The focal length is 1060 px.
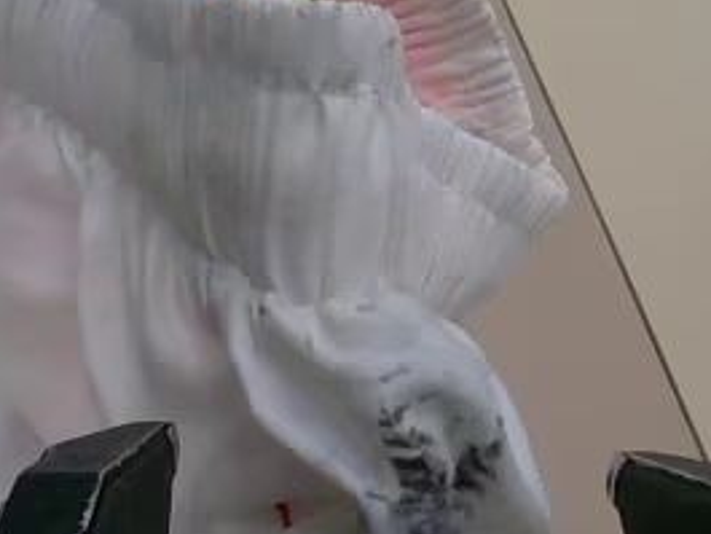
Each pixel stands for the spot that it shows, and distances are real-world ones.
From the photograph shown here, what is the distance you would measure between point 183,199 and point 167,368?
1.9 cm

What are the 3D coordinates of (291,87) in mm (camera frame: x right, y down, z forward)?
(-6, -18, 108)

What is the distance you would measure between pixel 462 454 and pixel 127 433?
30 millimetres

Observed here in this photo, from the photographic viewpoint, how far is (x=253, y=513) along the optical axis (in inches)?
4.29

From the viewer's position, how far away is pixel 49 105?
0.131 m

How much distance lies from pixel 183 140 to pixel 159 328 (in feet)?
0.069

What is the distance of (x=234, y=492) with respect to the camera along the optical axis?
0.110 meters

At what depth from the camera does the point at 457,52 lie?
16.2 centimetres

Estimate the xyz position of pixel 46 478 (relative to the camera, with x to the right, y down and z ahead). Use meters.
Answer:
(-0.023, 0.015, 0.076)

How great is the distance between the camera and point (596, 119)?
0.365 m

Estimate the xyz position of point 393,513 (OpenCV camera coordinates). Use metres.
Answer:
(0.003, 0.023, 0.096)

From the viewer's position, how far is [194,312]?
0.116 m

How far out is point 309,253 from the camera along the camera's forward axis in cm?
10.8

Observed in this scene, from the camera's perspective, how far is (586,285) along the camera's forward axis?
32.6 centimetres

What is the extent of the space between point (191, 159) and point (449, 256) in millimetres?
30

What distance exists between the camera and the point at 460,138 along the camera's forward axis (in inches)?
4.75

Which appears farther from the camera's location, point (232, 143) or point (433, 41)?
point (433, 41)

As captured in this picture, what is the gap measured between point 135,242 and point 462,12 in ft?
0.221

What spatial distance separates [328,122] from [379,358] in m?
0.025
